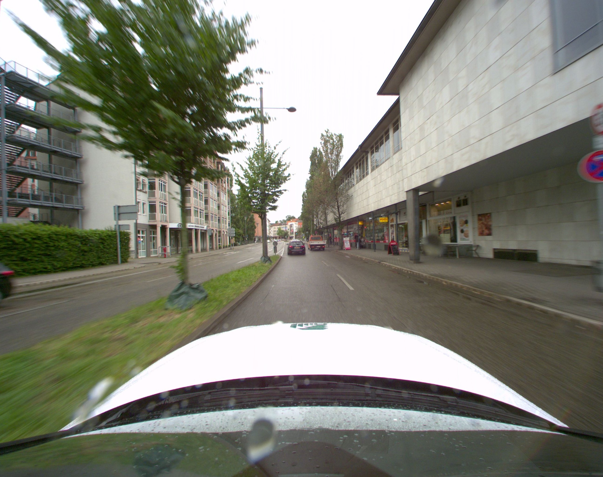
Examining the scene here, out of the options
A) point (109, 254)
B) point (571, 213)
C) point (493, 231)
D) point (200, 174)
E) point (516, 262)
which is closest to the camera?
point (200, 174)

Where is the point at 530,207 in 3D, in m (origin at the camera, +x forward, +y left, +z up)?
(9.82, -9.77, 1.27)

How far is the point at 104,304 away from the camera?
19.1ft

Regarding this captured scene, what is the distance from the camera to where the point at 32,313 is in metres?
5.27

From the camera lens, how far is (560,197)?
28.6 ft

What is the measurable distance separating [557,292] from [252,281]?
7.97 meters

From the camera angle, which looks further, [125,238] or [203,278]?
[125,238]

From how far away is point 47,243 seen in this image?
44.6 feet

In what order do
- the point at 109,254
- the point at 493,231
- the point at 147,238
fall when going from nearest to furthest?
the point at 493,231 < the point at 109,254 < the point at 147,238

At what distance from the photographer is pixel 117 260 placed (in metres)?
18.5

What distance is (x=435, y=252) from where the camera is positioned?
15.8 meters

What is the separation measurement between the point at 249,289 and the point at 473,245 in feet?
41.9

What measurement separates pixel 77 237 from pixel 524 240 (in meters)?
25.9

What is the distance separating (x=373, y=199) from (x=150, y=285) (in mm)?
17712

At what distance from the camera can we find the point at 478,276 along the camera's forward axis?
7465 millimetres

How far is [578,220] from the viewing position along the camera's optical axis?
26.9ft

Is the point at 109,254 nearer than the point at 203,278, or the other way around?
the point at 203,278

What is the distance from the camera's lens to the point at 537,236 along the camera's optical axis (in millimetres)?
9609

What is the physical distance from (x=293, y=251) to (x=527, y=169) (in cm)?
1624

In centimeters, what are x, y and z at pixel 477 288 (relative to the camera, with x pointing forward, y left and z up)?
(613, -468, -138)

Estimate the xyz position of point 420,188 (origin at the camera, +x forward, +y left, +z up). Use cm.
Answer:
(1178, -600, 252)

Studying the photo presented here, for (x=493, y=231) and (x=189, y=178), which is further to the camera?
(x=493, y=231)

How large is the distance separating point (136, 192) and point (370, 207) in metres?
25.7
